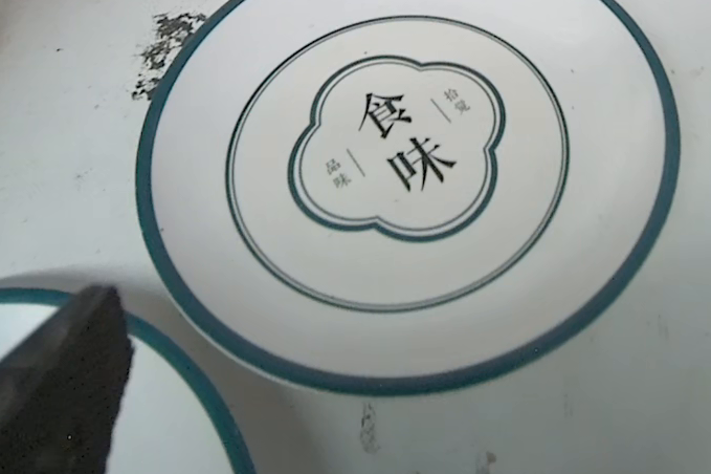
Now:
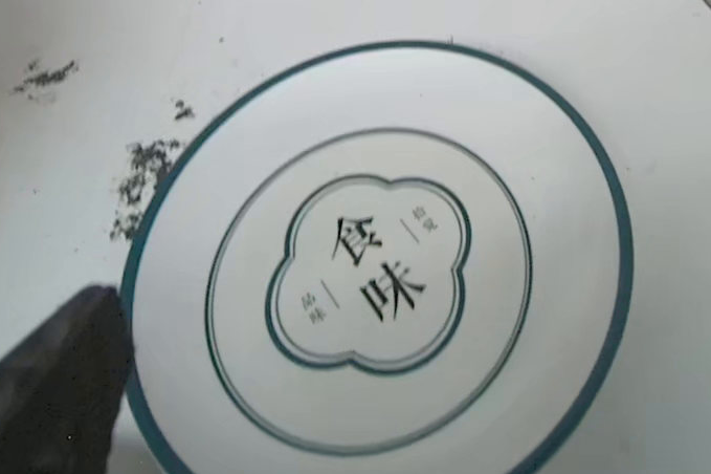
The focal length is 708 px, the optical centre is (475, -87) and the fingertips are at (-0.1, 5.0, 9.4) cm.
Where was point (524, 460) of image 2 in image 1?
[551, 331]
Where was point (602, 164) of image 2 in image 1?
[649, 60]
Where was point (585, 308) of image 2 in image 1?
[625, 196]
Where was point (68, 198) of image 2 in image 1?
[91, 59]
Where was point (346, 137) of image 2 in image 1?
[377, 20]
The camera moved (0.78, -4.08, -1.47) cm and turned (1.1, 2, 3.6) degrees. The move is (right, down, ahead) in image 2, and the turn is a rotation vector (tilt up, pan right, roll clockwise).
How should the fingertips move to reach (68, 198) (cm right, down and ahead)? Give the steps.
Same point in image 1: (91, 59)
Lens distortion: small, but non-square pixels can throw off triangulation
Depth by eye ≈ 29.4 cm
Right of the camera ≈ -16.9 cm
Down from the camera ≈ 11.1 cm
From the fingertips = (right, down, depth) − fingertips = (-16.9, 11.1, 29.4) − (-0.1, 5.0, 9.4) = (-16.8, 6.1, 20.0) cm
If I closed now, would that point be between the fingertips? no
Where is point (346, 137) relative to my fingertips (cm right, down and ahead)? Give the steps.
Same point in image 1: (377, 20)
Lens distortion: small, but non-square pixels can throw off triangulation
Depth by eye ≈ 31.5 cm
Right of the camera ≈ -5.7 cm
Down from the camera ≈ 9.4 cm
From the fingertips = (right, down, depth) − fingertips = (-5.7, 9.4, 31.5) − (-0.1, 5.0, 9.4) = (-5.6, 4.4, 22.1) cm
If I closed now, would that point be between the fingertips? no
